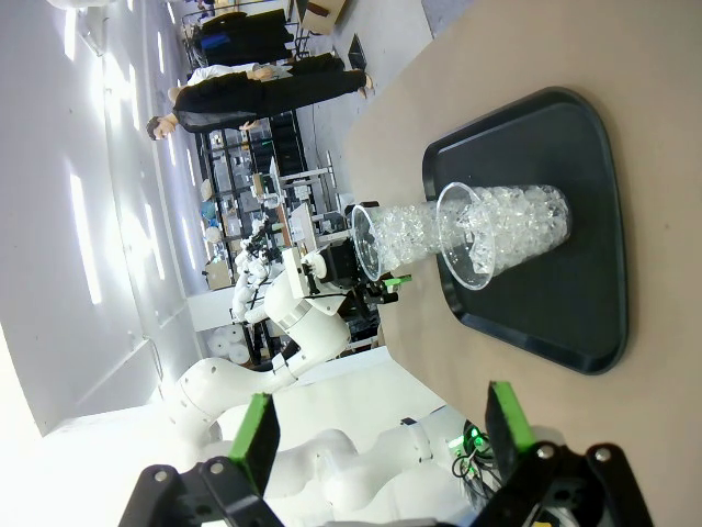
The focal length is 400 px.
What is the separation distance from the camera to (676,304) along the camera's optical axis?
9.32 inches

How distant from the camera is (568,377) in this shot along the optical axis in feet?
1.36

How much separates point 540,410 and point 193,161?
564.2 cm

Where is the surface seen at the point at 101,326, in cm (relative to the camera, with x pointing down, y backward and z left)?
(44.3, -307.9, 212.3)

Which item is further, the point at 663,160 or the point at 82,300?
the point at 82,300

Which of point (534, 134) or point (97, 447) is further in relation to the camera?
point (97, 447)

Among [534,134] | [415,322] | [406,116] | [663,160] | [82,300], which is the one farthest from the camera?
[82,300]

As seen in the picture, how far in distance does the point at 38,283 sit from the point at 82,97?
6.408 ft

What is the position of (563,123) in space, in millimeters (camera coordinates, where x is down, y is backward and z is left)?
(-144, -319, -209)

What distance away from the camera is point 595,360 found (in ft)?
1.14

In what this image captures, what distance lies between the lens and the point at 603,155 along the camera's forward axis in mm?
276

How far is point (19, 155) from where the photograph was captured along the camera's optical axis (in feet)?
6.90

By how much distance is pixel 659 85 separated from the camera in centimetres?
19.5

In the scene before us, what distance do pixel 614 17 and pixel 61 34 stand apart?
13.599ft

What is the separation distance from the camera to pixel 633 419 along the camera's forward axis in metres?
0.31

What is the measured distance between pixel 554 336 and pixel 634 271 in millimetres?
166

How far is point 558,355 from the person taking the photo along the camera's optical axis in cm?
41.0

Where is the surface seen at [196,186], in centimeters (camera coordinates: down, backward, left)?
(-127.3, -530.2, 204.8)

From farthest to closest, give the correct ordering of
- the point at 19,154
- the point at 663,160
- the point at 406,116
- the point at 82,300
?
the point at 82,300
the point at 19,154
the point at 406,116
the point at 663,160

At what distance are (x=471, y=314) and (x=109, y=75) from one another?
4622 mm

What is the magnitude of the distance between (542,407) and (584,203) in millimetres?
305

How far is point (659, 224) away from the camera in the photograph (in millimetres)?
239

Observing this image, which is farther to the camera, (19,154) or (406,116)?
(19,154)
